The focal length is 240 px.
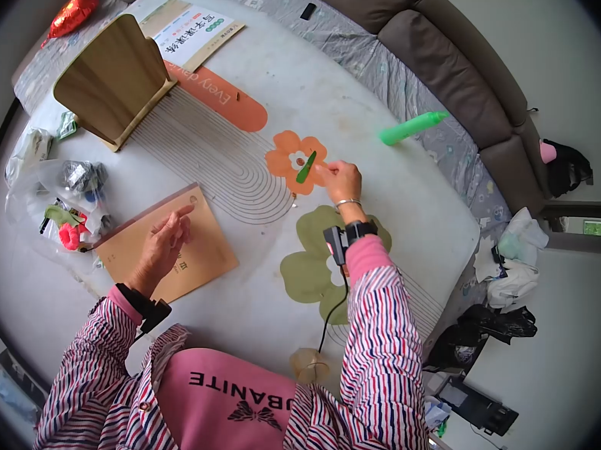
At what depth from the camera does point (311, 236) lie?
1.644ft

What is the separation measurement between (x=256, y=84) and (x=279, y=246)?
359mm

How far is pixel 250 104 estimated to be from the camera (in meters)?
0.442

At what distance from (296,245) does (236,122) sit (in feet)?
0.935

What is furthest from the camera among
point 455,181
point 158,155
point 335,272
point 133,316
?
point 455,181

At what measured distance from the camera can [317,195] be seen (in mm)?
493

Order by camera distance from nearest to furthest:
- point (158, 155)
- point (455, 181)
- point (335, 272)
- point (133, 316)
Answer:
point (133, 316) < point (158, 155) < point (335, 272) < point (455, 181)

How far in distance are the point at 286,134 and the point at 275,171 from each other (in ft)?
0.271

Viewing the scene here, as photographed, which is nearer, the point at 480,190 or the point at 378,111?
the point at 378,111

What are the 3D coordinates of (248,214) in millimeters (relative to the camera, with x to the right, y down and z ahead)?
(-103, -21, 457)

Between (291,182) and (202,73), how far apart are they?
326 millimetres

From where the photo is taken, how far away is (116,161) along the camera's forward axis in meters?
0.366

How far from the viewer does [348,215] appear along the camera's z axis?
0.386 m

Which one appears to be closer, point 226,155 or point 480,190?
point 226,155

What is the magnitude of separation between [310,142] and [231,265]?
306 millimetres

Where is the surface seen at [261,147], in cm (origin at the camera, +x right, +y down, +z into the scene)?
(-7.8, -15.9, 45.5)

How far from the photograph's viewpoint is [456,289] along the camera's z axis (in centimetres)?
109.4

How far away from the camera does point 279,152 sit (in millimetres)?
464

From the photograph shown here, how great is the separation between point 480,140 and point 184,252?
1610 mm

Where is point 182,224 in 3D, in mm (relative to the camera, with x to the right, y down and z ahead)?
(-206, 0, 373)

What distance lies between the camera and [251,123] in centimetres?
44.4

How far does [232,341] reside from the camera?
0.455m

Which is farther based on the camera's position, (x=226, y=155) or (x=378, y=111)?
(x=378, y=111)
